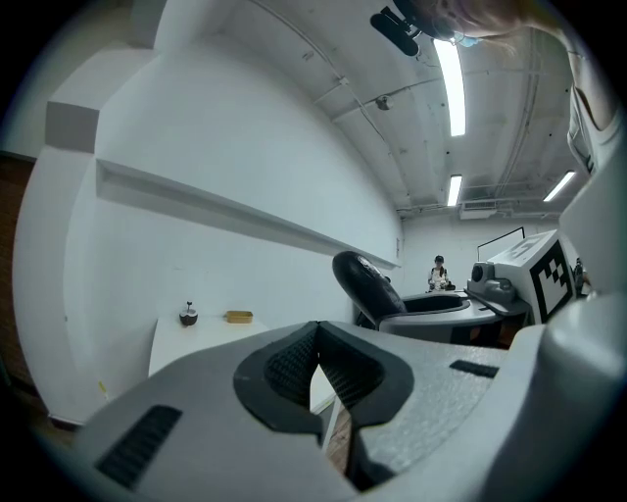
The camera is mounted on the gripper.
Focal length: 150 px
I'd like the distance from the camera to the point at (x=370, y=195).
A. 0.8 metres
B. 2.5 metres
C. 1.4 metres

B. 2.5 metres

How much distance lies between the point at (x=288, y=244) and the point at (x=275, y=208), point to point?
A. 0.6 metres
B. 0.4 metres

B. 0.4 metres

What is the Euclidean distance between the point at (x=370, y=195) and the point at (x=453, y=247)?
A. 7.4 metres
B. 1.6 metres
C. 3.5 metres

C. 3.5 metres

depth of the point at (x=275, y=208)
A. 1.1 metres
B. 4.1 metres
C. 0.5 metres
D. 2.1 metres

A. 1.1 metres

